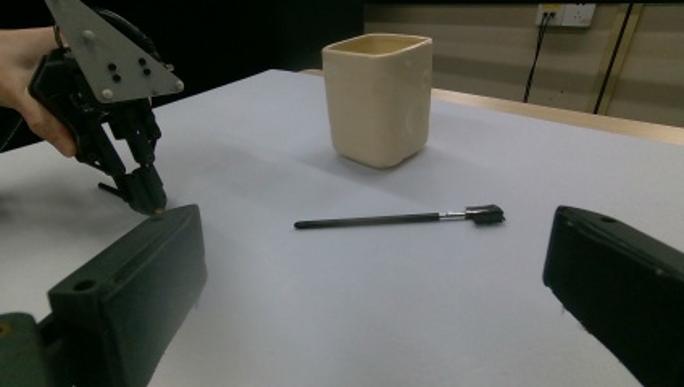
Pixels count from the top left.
check: width of the cup near 376,63 < 70 millimetres? Answer yes or no. No
